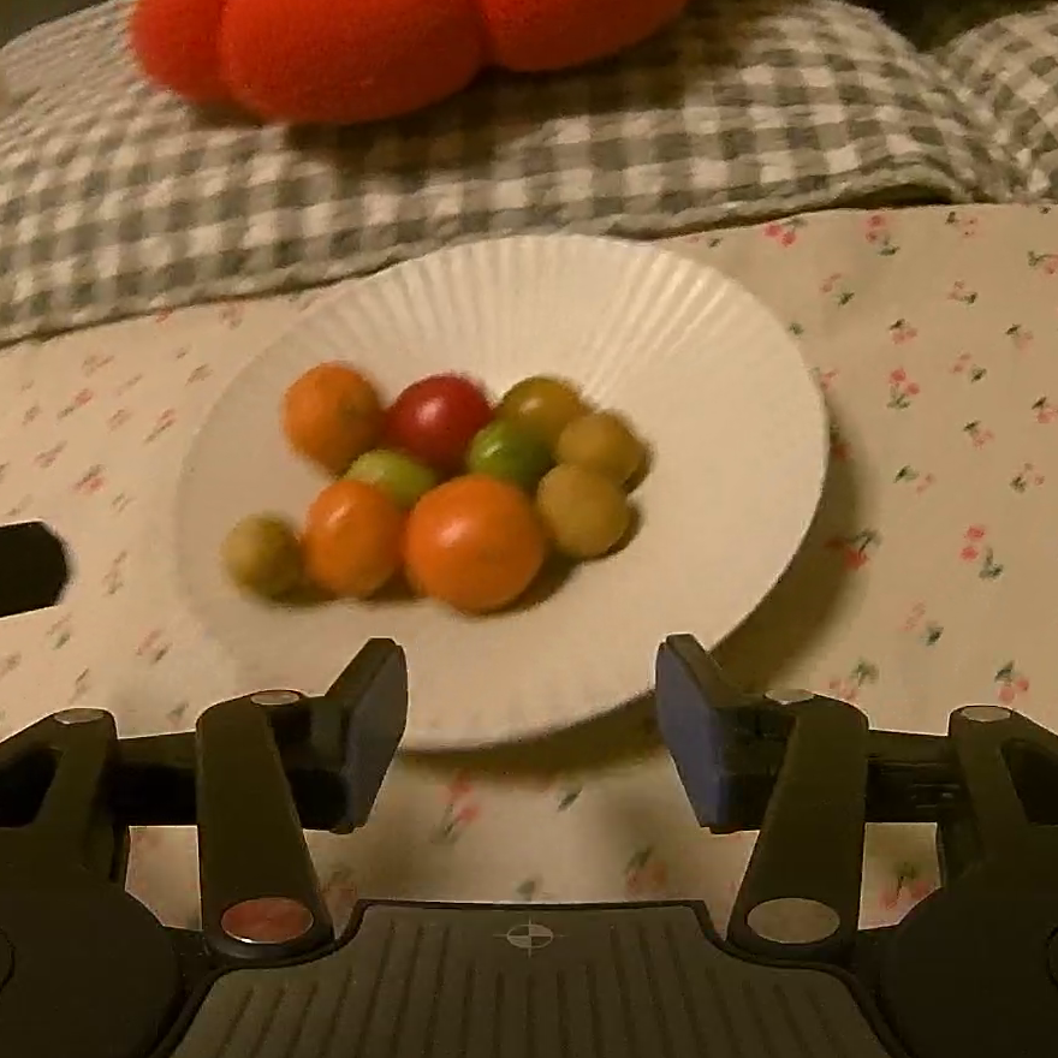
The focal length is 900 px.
**Where the yellow-brown fruit seen at 265,557 is the reference, is the white ribbed plate seen at 521,298 right or left of it in the photo?**
right

**Is the white ribbed plate seen at 521,298 skinnier than 10 cm? Answer yes or no.**
No

**Which way, up or down in the image, would the white ribbed plate seen at 521,298 have to slide to end up at the yellow-brown fruit seen at 265,557?**
down

